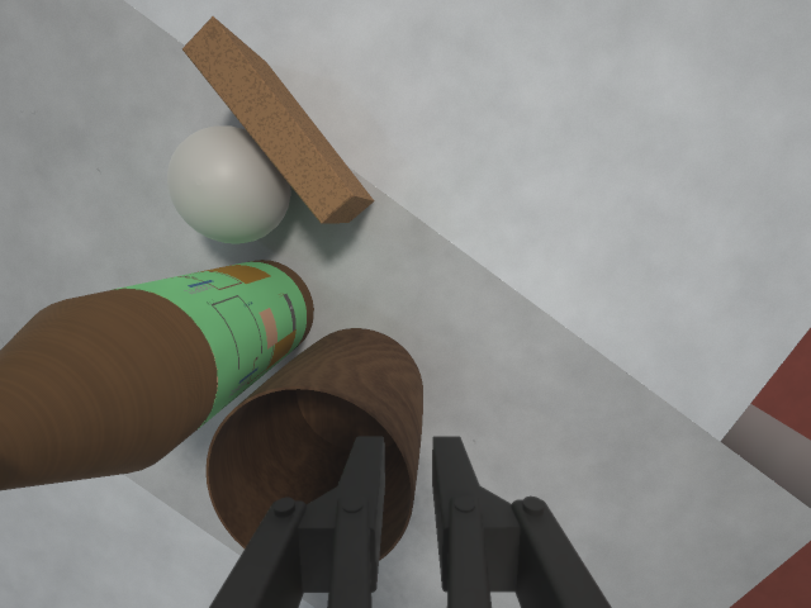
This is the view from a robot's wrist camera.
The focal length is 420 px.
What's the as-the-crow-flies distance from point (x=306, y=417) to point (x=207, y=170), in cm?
roughly 17.8 cm
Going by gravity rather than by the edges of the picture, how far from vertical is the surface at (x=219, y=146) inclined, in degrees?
roughly 51°
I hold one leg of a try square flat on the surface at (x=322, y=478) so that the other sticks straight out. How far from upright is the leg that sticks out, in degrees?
roughly 88°
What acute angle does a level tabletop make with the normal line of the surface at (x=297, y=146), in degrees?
roughly 90°
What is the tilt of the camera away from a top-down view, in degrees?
roughly 13°
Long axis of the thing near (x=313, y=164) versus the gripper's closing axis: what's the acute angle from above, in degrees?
roughly 52°
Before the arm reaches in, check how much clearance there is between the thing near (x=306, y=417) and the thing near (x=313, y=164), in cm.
roughly 7.0 cm
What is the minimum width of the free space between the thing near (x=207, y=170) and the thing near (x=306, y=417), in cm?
roughly 7.3 cm
